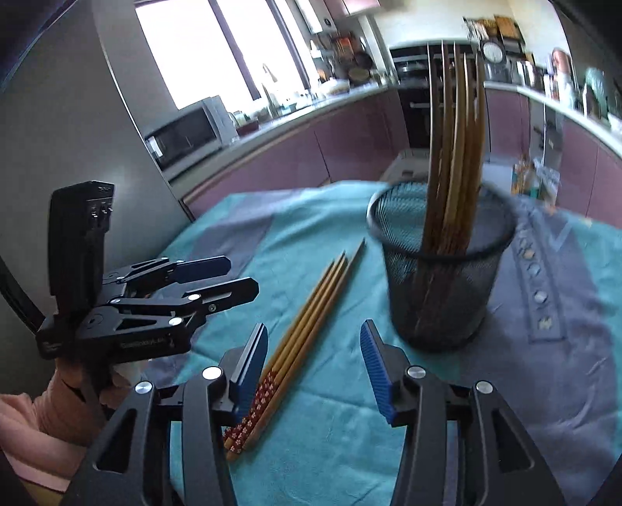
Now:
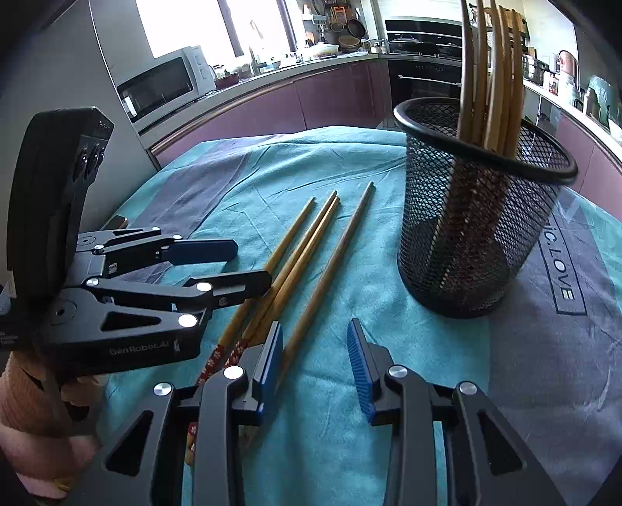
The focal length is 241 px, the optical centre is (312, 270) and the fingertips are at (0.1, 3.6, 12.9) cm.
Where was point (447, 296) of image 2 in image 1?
[425, 334]
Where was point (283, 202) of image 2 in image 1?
[303, 261]
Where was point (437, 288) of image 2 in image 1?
[417, 327]
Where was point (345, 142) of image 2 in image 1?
[353, 200]
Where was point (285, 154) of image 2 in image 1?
[305, 215]
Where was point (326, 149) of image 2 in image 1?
[338, 209]
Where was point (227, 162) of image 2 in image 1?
[254, 222]
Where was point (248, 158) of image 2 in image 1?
[272, 219]
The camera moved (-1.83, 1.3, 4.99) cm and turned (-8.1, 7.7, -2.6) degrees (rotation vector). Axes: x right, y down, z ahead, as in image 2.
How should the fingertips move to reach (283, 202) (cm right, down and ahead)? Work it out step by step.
Same point in image 1: (303, 261)
Lens distortion: too large to triangulate
Depth ≈ 21.2 cm
Right of the camera ≈ -2.7 cm
Down from the camera ≈ -6.2 cm
Offset = (right, down, depth) - fingertips = (-2.7, -6.2, 21.2) - (0.1, 3.6, 12.9) = (-2.8, -9.8, 8.3) cm
Between the fingers? no
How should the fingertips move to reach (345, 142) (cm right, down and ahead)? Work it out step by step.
Same point in image 1: (353, 200)
Lens distortion: too large to triangulate
Depth ≈ 25.1 cm
Right of the camera ≈ 3.8 cm
Down from the camera ≈ -15.0 cm
Offset = (right, down, depth) - fingertips = (3.8, -15.0, 25.1) - (0.1, 3.6, 12.9) = (3.7, -18.6, 12.2) cm
Between the fingers? no
